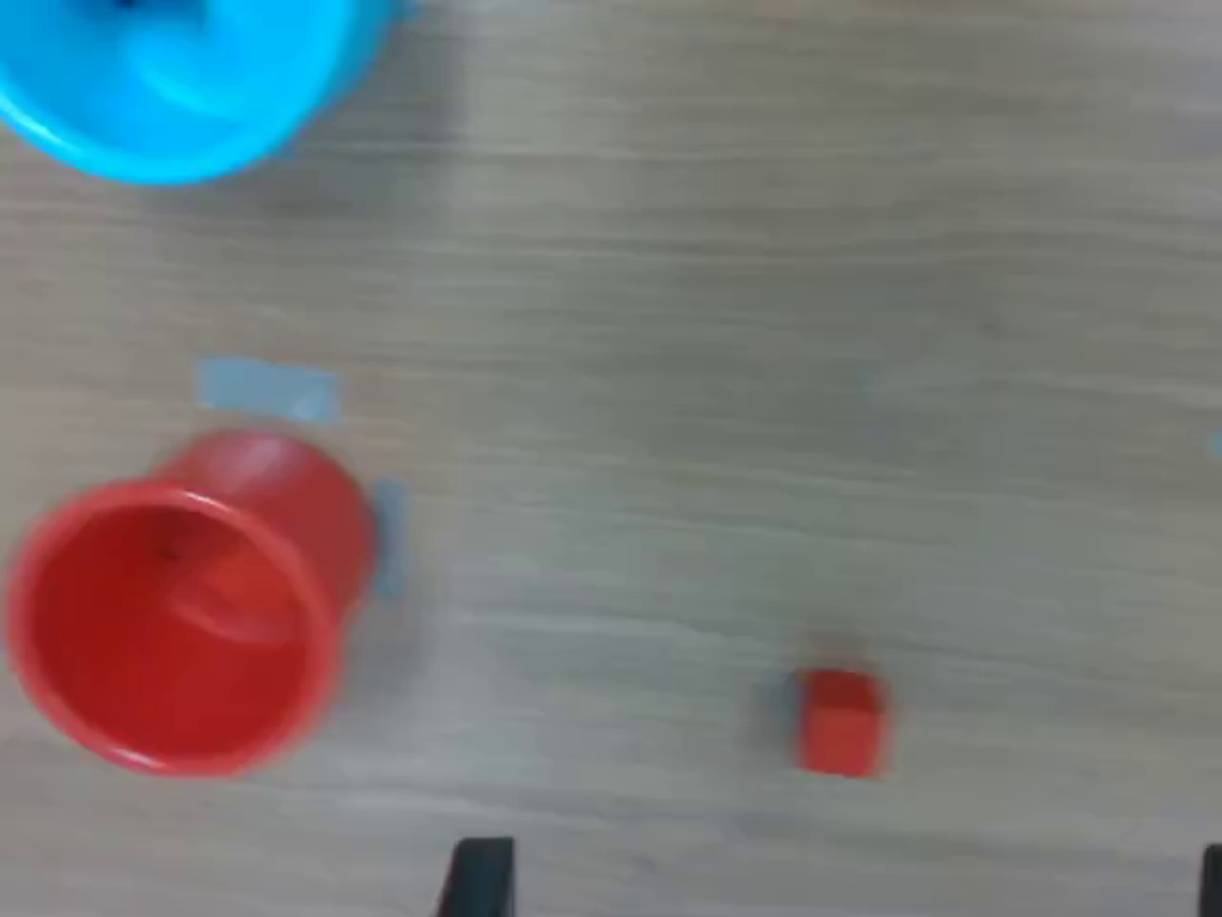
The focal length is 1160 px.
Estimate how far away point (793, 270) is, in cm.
35.2
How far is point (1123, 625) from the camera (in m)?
0.389
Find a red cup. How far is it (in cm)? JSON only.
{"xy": [184, 597], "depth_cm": 39.7}
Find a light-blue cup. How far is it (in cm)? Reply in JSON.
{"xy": [138, 90], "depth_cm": 33.2}
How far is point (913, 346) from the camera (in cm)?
35.8
